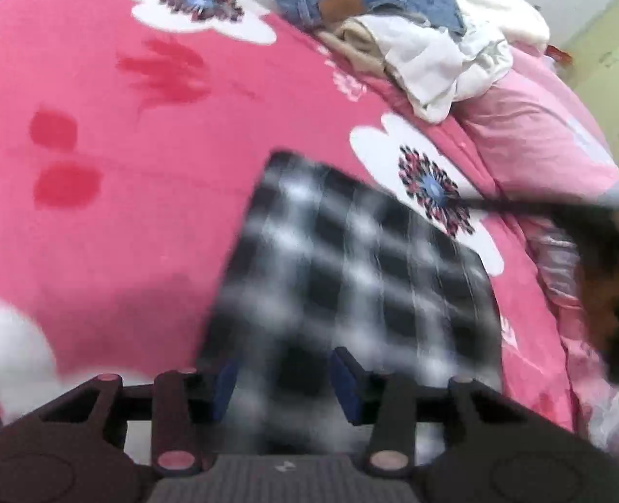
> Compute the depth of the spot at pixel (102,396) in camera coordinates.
7.5 centimetres.
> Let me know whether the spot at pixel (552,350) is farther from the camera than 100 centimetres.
No.
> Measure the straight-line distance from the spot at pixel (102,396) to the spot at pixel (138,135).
23.7 centimetres.
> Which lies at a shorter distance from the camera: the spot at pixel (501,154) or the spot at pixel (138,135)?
The spot at pixel (138,135).
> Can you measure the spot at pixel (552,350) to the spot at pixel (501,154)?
32.5 centimetres.
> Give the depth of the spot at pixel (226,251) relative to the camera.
24.5 centimetres.
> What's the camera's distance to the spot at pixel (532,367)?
37.9 centimetres.
